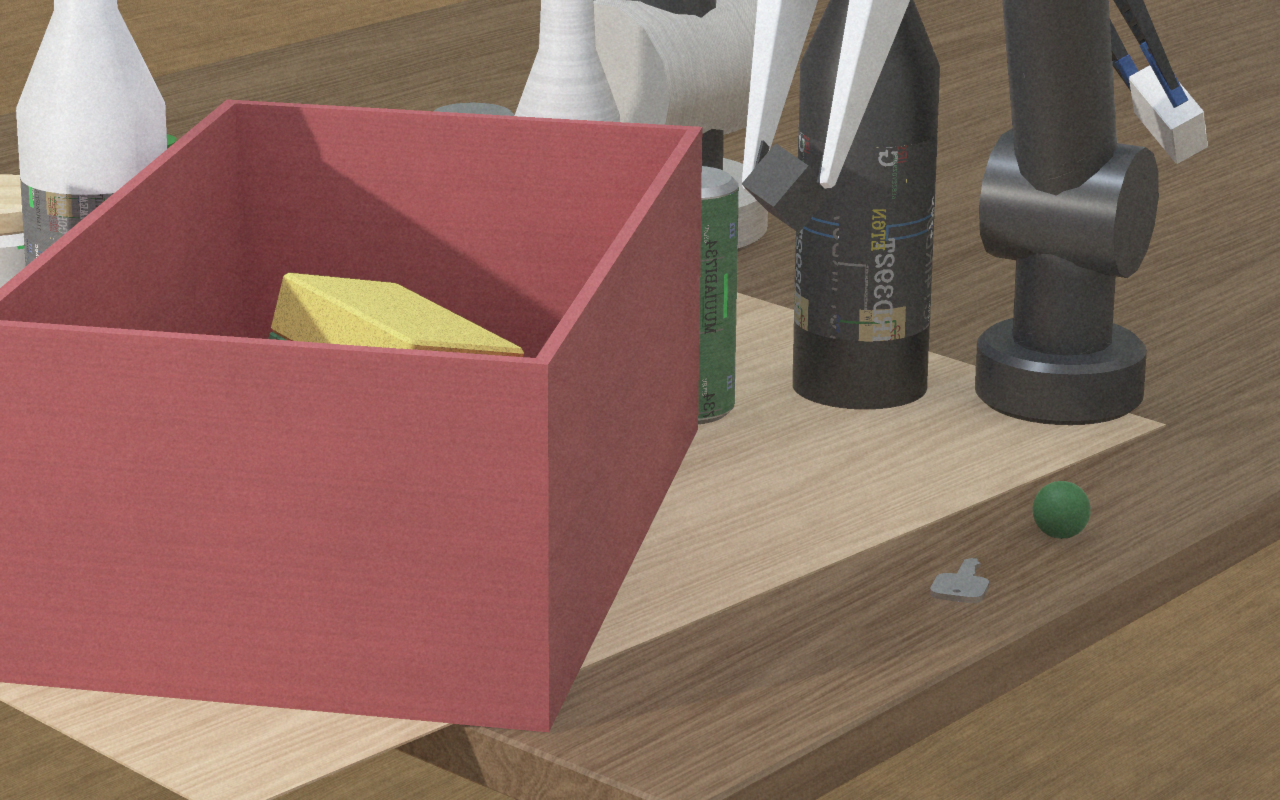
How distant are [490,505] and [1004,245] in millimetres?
486

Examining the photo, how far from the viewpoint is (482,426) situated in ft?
4.496

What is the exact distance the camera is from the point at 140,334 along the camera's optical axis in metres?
1.387

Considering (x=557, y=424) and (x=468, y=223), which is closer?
(x=557, y=424)

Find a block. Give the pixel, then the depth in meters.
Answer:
(786,188), 1.423 meters

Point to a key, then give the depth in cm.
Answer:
[961,584], 156.4 cm

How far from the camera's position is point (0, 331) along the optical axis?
1.398 metres

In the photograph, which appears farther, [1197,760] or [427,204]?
[1197,760]

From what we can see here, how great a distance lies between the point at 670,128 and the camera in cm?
170.2

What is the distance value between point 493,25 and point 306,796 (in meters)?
1.005

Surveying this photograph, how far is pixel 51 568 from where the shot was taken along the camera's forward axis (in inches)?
56.41

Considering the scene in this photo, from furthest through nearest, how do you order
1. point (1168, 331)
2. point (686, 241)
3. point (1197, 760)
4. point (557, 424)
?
point (1197, 760) → point (1168, 331) → point (686, 241) → point (557, 424)

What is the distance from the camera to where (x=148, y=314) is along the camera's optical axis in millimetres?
1627

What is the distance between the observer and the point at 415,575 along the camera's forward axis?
1400 mm

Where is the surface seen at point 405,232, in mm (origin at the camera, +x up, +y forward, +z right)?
(90, 1750, -126)

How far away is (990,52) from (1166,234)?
19.07 inches

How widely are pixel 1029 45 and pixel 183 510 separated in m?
0.543

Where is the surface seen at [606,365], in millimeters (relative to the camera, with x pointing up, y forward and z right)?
(16, 1486, -15)

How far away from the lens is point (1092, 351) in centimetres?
178.1
